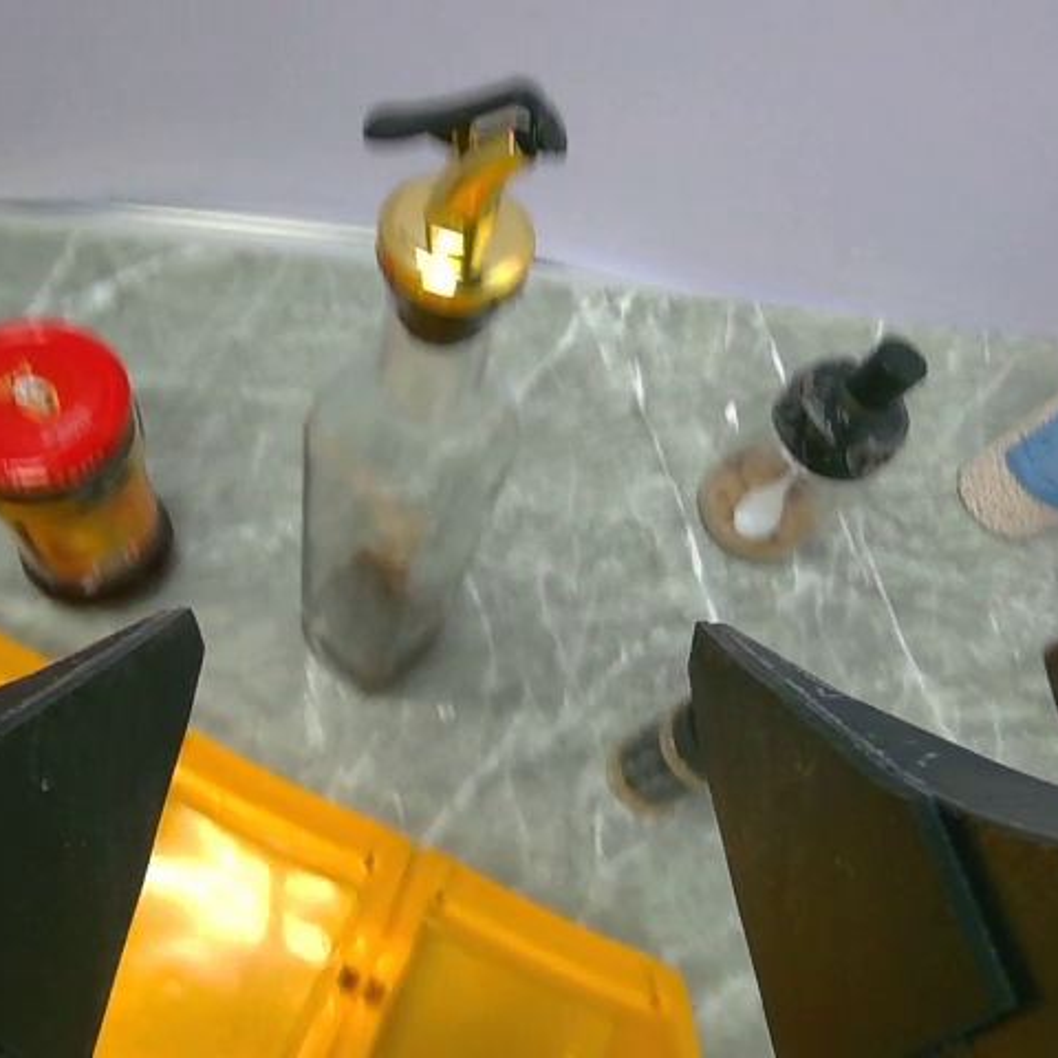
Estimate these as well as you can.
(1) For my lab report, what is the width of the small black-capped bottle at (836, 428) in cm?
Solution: 5.3
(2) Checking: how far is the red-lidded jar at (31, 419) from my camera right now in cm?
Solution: 28.8
